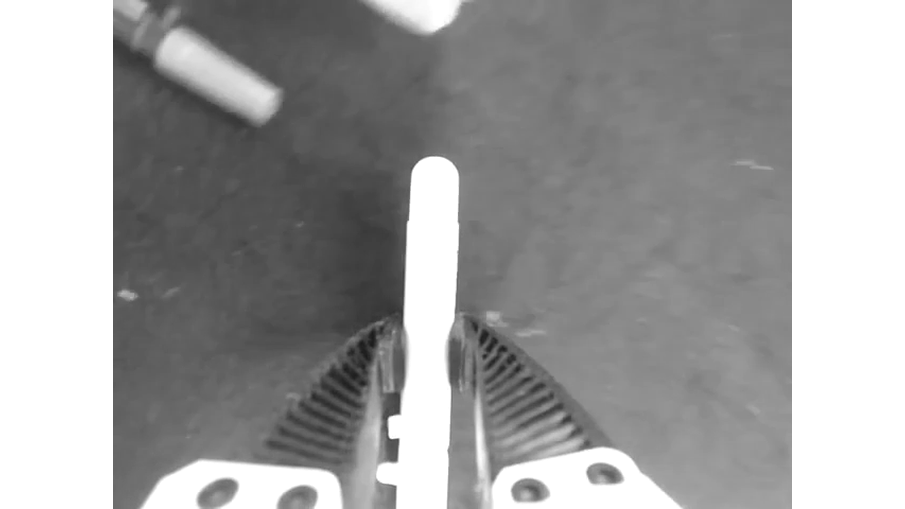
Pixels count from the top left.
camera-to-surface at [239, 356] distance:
12.6 cm
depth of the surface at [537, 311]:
14.3 cm
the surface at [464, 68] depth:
13.6 cm
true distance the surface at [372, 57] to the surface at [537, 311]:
8.5 cm
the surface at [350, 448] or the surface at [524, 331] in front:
the surface at [350, 448]
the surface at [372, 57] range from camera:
12.9 cm
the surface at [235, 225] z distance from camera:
12.5 cm
